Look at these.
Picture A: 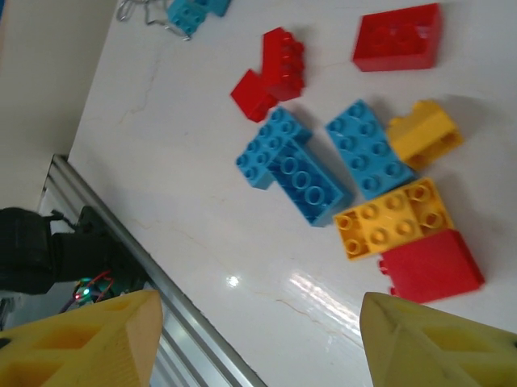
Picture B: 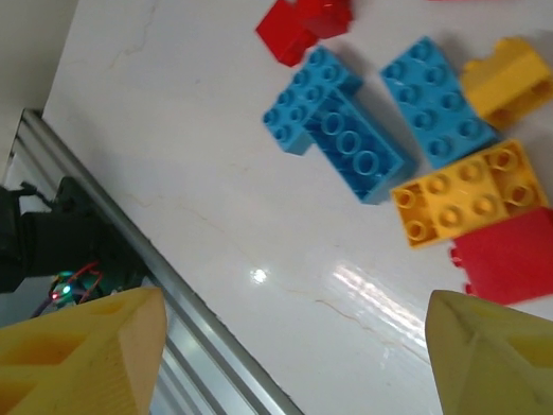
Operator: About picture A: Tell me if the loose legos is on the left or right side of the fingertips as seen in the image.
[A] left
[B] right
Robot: [B]
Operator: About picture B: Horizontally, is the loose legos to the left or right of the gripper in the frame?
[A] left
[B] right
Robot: [B]
